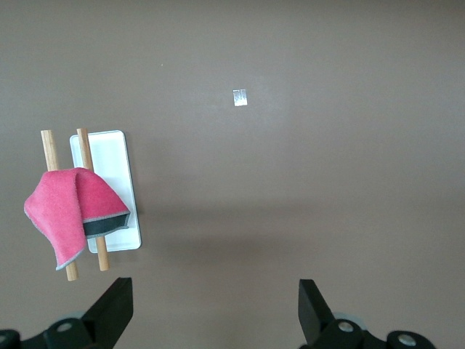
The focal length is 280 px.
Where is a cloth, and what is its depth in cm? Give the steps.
Location: (73, 207)
Opposite edges: (50, 172), (91, 237)
Size in pixels = sqrt((91 - 50)^2 + (237 - 172)^2) = 77 px
Actual size ≈ 12.0 cm
Depth = focal length * actual size / size in pixels = 280 * 12.0 / 77 = 43.6 cm
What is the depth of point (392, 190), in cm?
55.6
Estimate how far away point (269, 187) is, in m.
0.558
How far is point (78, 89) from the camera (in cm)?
54.0
